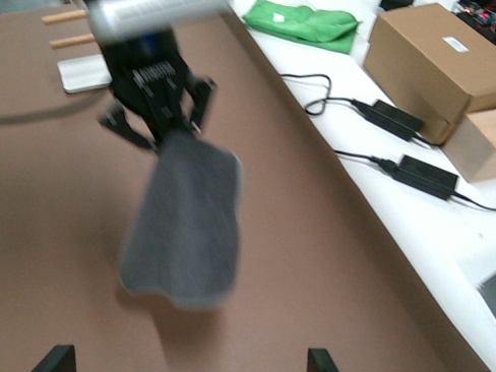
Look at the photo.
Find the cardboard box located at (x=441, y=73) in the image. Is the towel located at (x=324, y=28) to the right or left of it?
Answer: left
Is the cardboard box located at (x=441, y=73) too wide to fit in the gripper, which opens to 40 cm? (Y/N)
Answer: N
